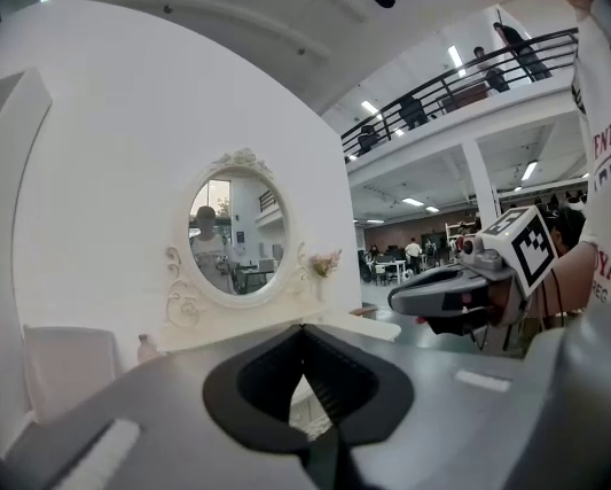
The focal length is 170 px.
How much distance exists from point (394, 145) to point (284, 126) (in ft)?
8.631

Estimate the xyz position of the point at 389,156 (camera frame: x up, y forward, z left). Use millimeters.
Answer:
(1650, 2849, -1565)

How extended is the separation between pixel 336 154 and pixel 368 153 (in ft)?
8.195

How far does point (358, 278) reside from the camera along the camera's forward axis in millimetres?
1207

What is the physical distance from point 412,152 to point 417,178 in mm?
1283

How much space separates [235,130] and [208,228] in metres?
0.528

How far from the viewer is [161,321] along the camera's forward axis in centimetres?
52.0

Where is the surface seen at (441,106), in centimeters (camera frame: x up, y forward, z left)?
(253.4, 215.3, -250.0)

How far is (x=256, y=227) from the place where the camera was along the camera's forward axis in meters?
0.808

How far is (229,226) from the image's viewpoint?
0.725 m

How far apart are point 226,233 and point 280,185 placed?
14.16 inches

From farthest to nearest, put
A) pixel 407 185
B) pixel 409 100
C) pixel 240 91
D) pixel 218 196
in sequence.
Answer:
1. pixel 407 185
2. pixel 409 100
3. pixel 240 91
4. pixel 218 196

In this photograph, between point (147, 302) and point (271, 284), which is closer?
point (147, 302)

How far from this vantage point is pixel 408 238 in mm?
6381

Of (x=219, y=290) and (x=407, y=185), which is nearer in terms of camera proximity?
(x=219, y=290)

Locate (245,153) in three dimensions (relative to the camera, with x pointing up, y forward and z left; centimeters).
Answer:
(42.5, 72.3, 27.6)

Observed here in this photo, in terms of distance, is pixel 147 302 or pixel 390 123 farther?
pixel 390 123

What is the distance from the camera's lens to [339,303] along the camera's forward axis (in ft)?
3.392

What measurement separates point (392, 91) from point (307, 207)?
193.21 inches

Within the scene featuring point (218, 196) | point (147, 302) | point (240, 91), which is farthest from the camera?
point (240, 91)

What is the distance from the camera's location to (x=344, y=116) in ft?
14.686

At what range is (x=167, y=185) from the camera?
1.885ft

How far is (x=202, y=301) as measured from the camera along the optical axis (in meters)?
0.597
